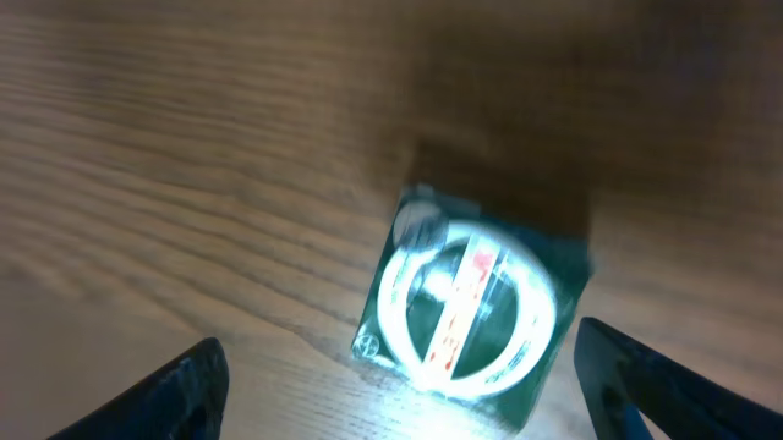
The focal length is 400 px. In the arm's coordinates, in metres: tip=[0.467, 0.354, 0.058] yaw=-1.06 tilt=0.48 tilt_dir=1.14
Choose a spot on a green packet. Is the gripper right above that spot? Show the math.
Green packet: at (480, 281)
Spot straight below the gripper: (418, 322)
Gap right in the picture ≈ 0.019 m
Gap up in the picture ≈ 0.015 m
Picture right, in the arm's axes = (cos(yaw), sin(yaw)) = (cos(-1.06), sin(-1.06)) = (0.489, -0.872)
Picture up, in the arm's axes = (-sin(yaw), cos(yaw)) = (0.872, 0.489)
Move = gap right × picture right + gap up × picture up = 0.019 × (0.489, -0.872) + 0.015 × (0.872, 0.489) = (0.022, -0.009) m
Target = tip + move = (0.467, 0.354) + (0.022, -0.009) = (0.489, 0.345) m
Distance to move = √(0.022² + (-0.009)²) = 0.024 m
Lined up (within 0.02 m)? 0.024 ≥ 0.02, so no
